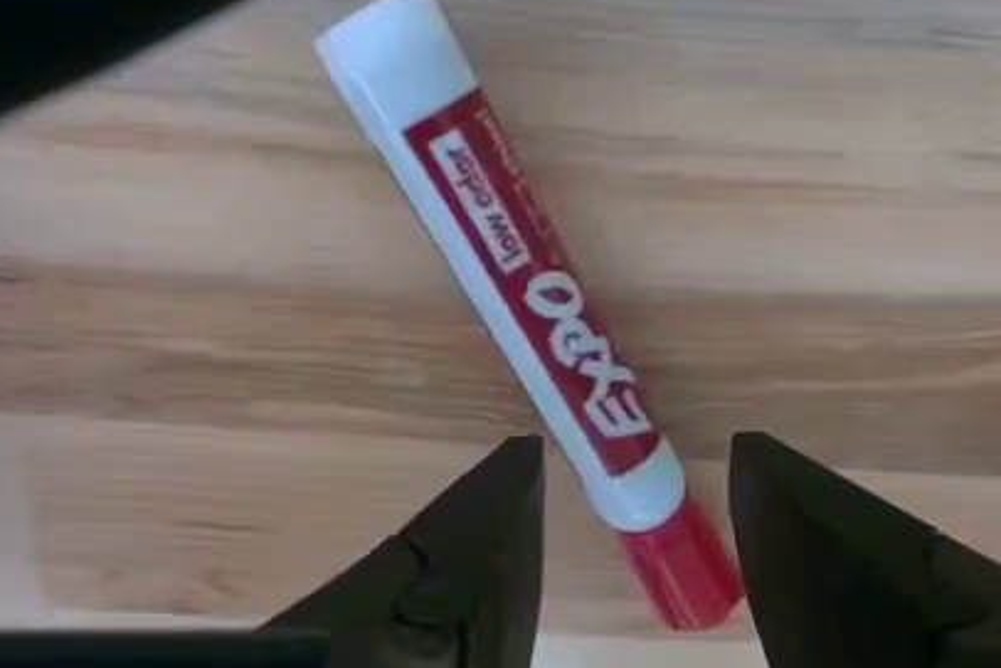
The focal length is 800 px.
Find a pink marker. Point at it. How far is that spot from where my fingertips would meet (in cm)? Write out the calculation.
Where the fingertips would meet: pixel (646, 475), depth ≈ 11.0 cm
Pink marker: pixel (395, 57), depth ≈ 11.1 cm
Ahead = object depth - fingertip depth = 11.1 - 11.0 = 0.1 cm
Right of the fingertips ≈ -3.5 cm
Down from the fingertips ≈ -5.8 cm
Total distance = √(ahead² + right² + down²) = √(0.1² + (-3.5)² + (-5.8)²) = 6.8 cm
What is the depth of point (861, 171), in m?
0.134
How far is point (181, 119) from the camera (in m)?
0.125
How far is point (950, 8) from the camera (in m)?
0.125
